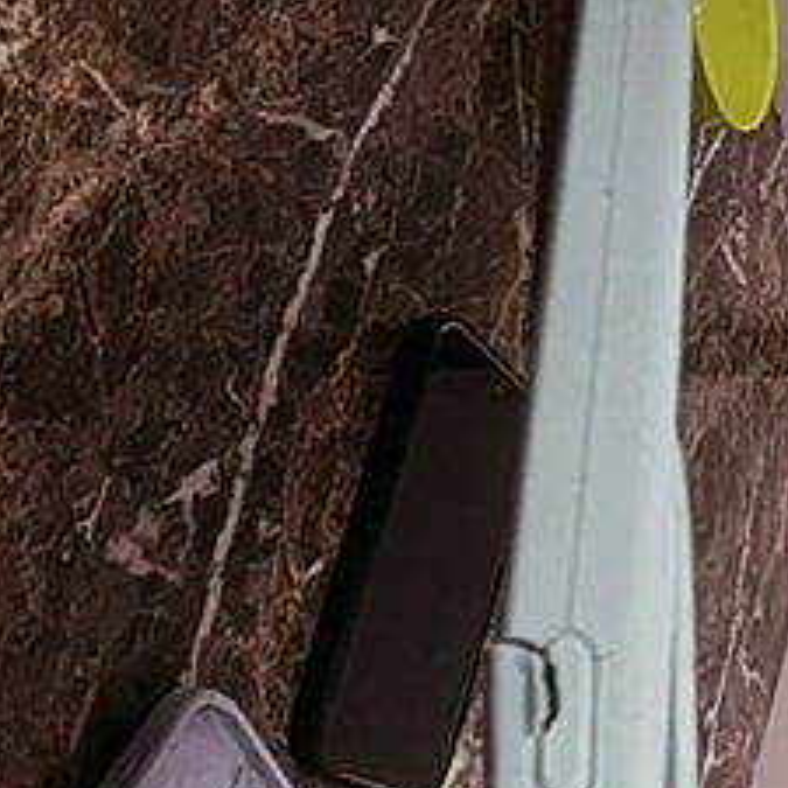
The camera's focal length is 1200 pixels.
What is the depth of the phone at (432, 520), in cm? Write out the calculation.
Physical size ≈ 14.7 cm
Endpoints: (358, 786), (482, 344)
Size in the image = √((482 − 358)² + (786 − 344)²) = 459 px
Depth = focal length × physical size / size in the image = 1200 × 14.7 / 459 = 38.4 cm
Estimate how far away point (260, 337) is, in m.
0.319
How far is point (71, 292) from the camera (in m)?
0.259
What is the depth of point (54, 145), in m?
0.253
